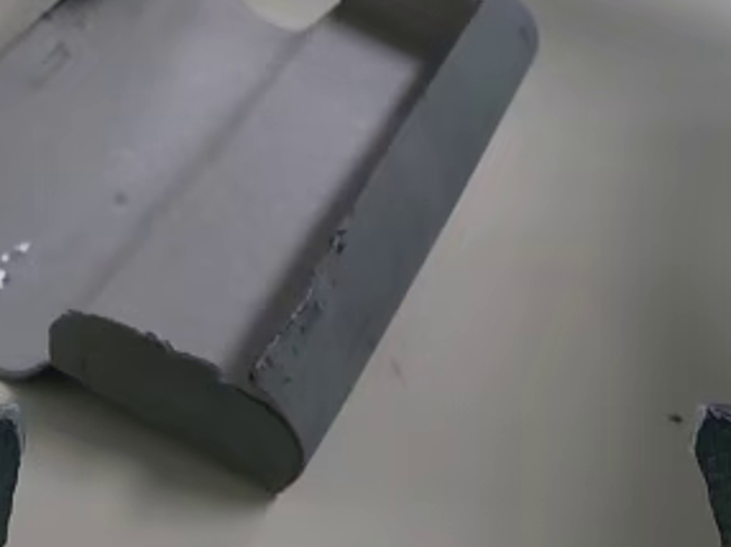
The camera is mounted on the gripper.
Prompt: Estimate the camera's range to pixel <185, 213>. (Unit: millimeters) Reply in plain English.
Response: Looking through the camera, pixel <185, 213> is about 263 mm away.

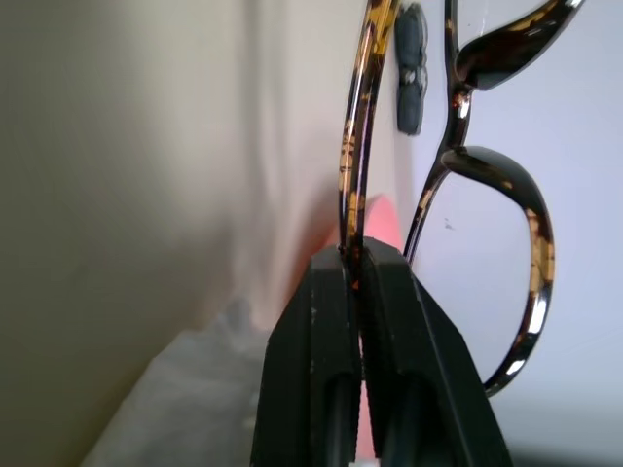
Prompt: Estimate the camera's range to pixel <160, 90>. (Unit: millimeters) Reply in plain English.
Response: Looking through the camera, pixel <160, 90> is about 94 mm away.

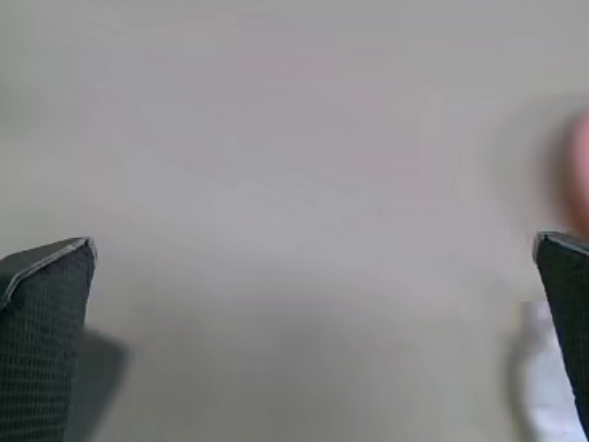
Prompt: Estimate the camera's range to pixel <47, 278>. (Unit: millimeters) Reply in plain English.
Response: Looking through the camera, pixel <47, 278> is about 80 mm away.

